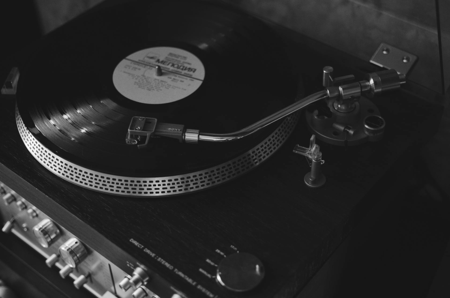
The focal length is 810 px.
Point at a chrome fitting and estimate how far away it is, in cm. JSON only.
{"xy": [384, 81], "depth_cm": 87.5}
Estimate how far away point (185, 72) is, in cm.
97.4
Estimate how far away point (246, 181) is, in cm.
88.1
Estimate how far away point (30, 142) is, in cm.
90.2
